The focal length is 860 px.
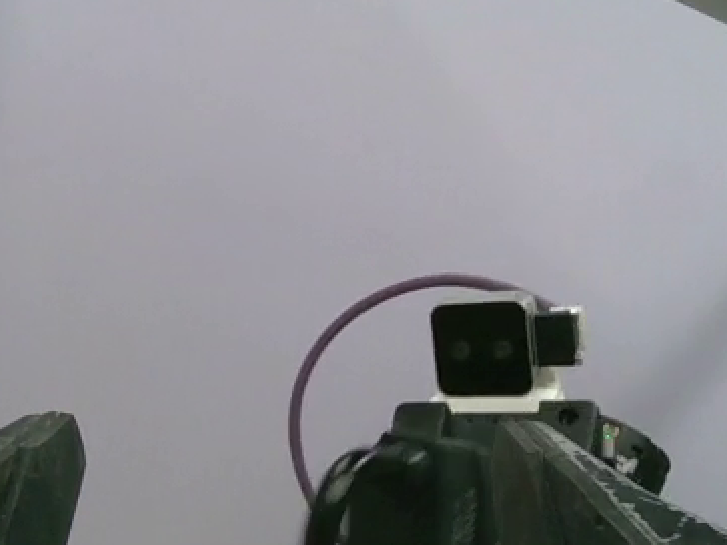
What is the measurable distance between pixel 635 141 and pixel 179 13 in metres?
0.442

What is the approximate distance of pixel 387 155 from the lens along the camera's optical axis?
2.628ft

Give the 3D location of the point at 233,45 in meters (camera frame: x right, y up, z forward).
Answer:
(-0.122, 0.211, 0.800)

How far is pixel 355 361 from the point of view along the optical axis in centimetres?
78.6

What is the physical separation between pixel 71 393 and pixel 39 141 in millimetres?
234

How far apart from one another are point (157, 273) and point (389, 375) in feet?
0.761

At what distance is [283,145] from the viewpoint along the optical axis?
2.612 feet

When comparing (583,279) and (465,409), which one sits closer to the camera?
(465,409)

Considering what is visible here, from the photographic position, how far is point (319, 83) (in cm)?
80.2

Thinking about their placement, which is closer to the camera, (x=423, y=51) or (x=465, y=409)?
(x=465, y=409)

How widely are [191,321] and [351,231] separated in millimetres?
168

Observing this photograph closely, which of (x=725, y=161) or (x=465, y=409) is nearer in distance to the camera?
(x=465, y=409)

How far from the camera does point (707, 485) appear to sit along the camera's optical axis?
2.618 ft

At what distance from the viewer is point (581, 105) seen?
2.674 feet

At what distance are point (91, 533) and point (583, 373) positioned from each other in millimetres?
472

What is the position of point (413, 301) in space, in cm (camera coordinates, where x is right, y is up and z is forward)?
(4.5, -2.7, 79.4)

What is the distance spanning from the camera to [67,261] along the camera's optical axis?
0.778 m

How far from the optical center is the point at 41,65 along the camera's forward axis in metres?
0.790

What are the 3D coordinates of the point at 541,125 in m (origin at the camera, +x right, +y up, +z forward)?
(0.165, 0.136, 0.812)

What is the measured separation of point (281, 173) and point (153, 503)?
0.322 metres

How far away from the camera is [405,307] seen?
0.793m
